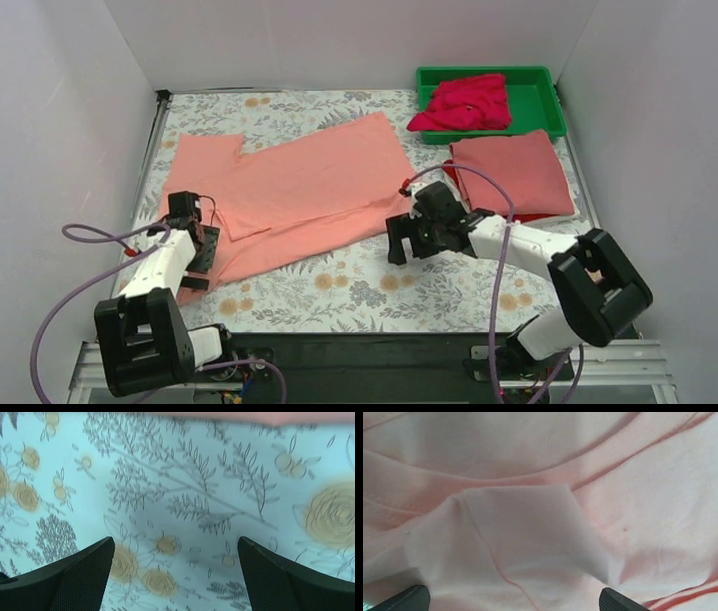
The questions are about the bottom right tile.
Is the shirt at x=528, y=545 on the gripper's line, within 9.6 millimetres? no
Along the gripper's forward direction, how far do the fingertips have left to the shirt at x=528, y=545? around 13 millimetres
